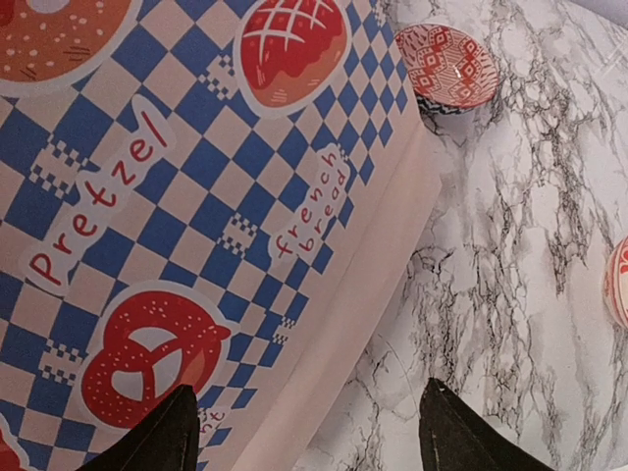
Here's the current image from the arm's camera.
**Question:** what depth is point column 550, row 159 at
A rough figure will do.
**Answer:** 32 cm, roughly.

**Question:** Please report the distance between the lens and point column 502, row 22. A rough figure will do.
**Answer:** Close to 38 cm.

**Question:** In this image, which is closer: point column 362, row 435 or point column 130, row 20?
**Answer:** Point column 130, row 20, it seems.

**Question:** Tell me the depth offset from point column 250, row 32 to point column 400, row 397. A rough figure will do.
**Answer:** Around 18 cm deeper.

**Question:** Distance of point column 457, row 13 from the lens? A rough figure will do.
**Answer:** 38 cm, roughly.

